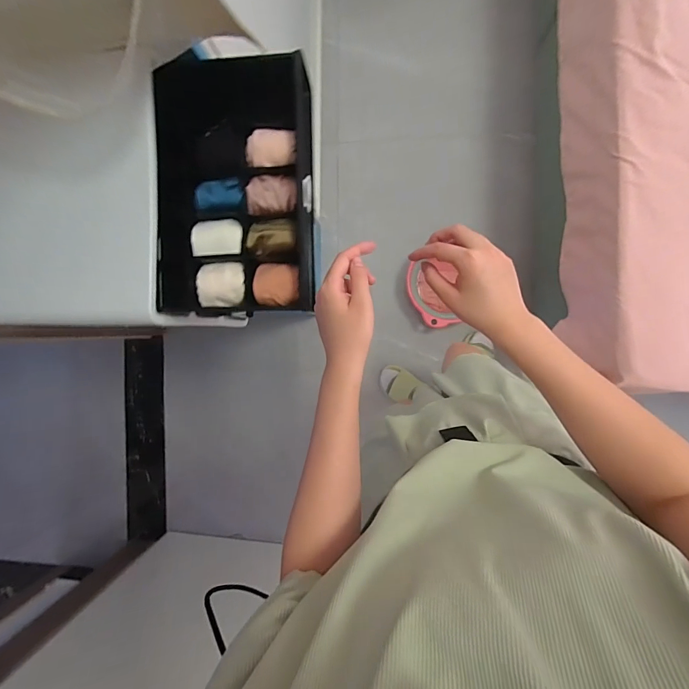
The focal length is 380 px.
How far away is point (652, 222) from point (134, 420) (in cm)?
170.1

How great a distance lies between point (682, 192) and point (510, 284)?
615 mm

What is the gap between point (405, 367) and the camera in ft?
4.542

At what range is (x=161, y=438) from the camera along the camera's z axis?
150.5cm

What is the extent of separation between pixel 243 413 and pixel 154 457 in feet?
1.231

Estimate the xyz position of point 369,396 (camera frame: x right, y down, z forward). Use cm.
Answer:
(9.1, 18.8, 137.0)

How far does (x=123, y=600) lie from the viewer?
1152mm

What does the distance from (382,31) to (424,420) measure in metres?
1.563

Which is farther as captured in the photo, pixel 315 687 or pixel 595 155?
pixel 595 155

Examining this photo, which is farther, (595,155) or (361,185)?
(361,185)

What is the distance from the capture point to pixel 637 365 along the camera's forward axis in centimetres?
74.8

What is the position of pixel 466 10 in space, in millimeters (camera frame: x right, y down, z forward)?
(455, -1244, 1408)

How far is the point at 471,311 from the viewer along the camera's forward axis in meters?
0.378

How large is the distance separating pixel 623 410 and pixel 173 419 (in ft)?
5.003

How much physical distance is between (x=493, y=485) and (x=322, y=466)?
15.6 cm

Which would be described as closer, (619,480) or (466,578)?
(466,578)

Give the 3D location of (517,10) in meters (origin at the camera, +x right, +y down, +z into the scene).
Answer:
(0.634, -1.228, 1.387)

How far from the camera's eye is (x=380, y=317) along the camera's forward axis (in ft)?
4.647

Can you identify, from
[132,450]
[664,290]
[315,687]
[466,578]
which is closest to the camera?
[315,687]

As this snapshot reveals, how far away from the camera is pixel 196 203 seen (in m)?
0.505

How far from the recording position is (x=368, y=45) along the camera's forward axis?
4.658 ft

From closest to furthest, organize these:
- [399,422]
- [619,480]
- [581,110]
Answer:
1. [619,480]
2. [399,422]
3. [581,110]

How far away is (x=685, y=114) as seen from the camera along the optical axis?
0.701 meters
